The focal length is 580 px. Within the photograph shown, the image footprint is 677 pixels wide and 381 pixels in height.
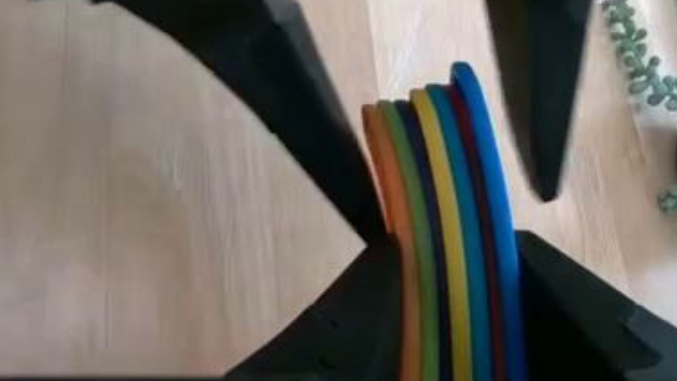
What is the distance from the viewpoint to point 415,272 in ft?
0.305

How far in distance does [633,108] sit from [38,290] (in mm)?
300

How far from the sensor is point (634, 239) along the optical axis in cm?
27.9

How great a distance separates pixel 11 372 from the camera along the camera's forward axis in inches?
5.19

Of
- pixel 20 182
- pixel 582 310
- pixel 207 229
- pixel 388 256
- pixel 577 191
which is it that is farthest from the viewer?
pixel 577 191

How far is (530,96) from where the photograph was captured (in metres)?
0.103

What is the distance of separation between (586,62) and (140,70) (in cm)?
23.5

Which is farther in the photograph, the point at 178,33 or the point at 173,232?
the point at 173,232

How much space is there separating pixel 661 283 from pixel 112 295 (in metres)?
0.259

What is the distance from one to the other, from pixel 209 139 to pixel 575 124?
188 millimetres

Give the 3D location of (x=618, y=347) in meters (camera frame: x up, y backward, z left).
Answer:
(-0.017, -0.062, -0.031)

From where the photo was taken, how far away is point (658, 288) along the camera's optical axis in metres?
0.280

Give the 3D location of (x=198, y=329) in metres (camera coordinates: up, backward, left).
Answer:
(-0.036, -0.155, 0.036)

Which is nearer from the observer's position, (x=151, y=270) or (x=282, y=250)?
(x=151, y=270)

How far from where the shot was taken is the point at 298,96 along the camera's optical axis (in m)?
0.097

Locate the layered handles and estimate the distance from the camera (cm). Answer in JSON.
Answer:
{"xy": [412, 263], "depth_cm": 9.4}

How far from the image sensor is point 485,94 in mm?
244

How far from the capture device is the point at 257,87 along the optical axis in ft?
0.316
